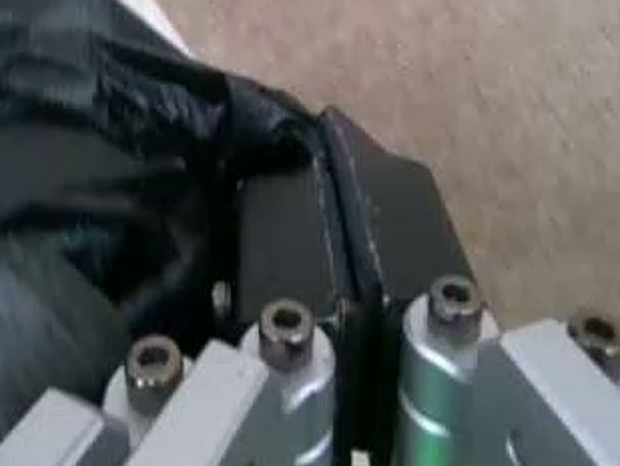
the spot at pixel [508, 63] distance from lens	14.6 inches.
the spot at pixel [548, 155] distance from lens	13.6 inches.
the spot at pixel [336, 65] distance from lens	16.9 inches.
the spot at pixel [524, 9] distance from lens	14.7 inches.
the spot at pixel [570, 211] distance from lens	13.0 inches.
the spot at pixel [380, 360] distance from lens	3.9 inches.
depth at the spot at pixel [548, 29]	14.3 inches.
